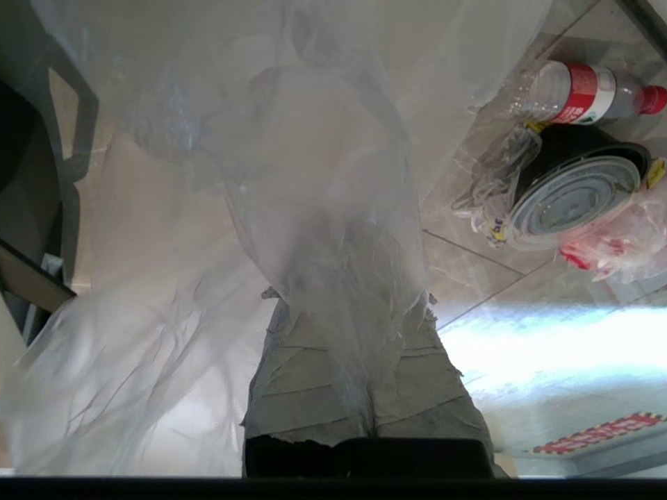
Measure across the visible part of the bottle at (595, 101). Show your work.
Actual size ≈ 6.2 cm
Endpoints: (594, 123), (599, 67)
Size in the image = √((599 - 594)² + (123 - 67)²) = 56 px
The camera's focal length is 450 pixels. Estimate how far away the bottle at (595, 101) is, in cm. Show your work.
Depth = focal length × actual size / size in the image = 450 × 6.2 / 56 = 49.8 cm
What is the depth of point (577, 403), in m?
1.67
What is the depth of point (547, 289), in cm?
92.7
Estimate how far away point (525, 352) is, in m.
1.18
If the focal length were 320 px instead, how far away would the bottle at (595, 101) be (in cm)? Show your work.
Depth = focal length × actual size / size in the image = 320 × 6.2 / 56 = 35.4 cm
